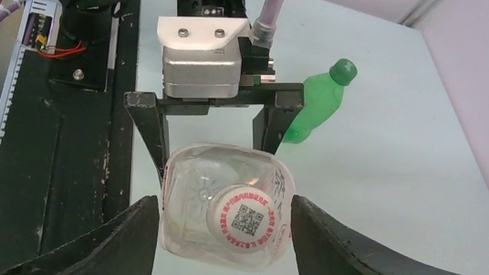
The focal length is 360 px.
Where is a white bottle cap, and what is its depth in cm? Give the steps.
Pixel: (242, 218)
Edge pixels: (209, 207), (275, 229)
Size in pixels = √((275 - 209)² + (229 - 207)²) = 70 px
Real size ≈ 3.1 cm
Depth = focal length · real size / size in pixels = 360 · 3.1 / 70 = 15.9 cm
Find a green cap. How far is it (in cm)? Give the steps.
Pixel: (343, 72)
Edge pixels: (334, 81), (352, 63)
Size in pixels = √((352 - 334)² + (81 - 63)²) = 25 px
Real size ≈ 3.1 cm
Depth = focal length · real size / size in pixels = 360 · 3.1 / 25 = 44.6 cm
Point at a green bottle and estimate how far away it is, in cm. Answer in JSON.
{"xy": [325, 88], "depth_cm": 46.6}
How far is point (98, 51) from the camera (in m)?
0.506
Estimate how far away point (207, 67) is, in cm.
18.8
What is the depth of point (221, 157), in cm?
20.8
